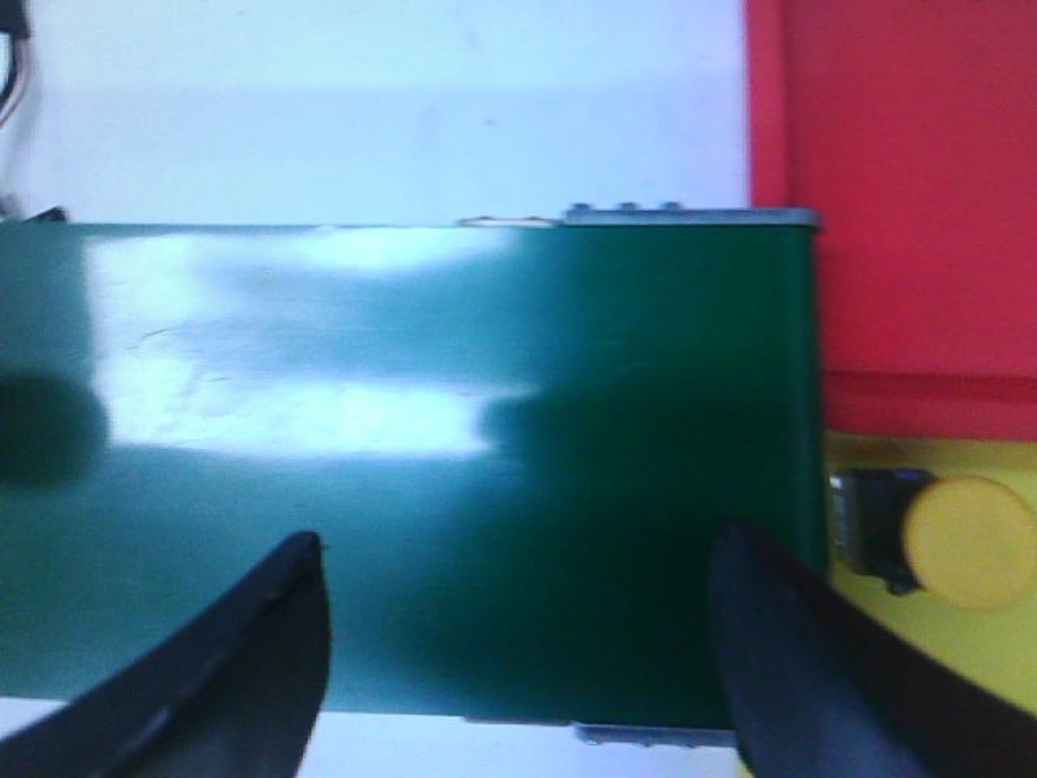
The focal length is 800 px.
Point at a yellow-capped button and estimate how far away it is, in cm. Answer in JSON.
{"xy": [969, 530], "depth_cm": 23.1}
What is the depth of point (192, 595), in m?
0.24
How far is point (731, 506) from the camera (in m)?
0.24
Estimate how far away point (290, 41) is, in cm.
32.5
